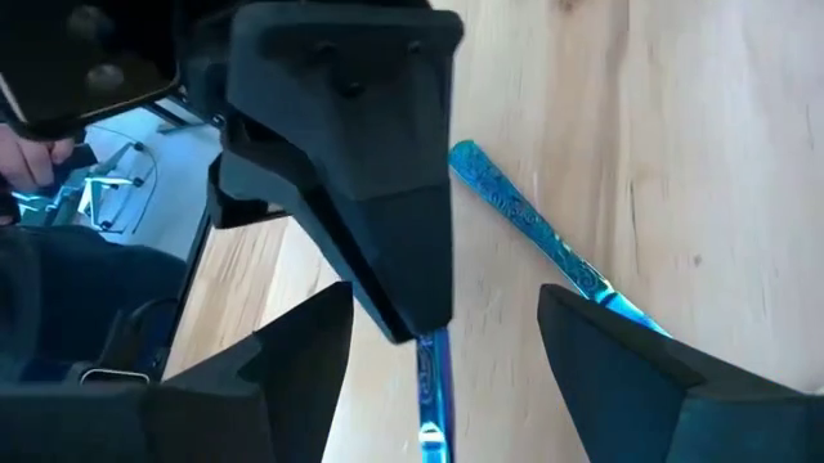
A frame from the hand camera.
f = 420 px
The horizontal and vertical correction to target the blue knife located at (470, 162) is 23 mm to the right and 9 mm up.
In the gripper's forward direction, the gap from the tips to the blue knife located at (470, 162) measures 131 mm.
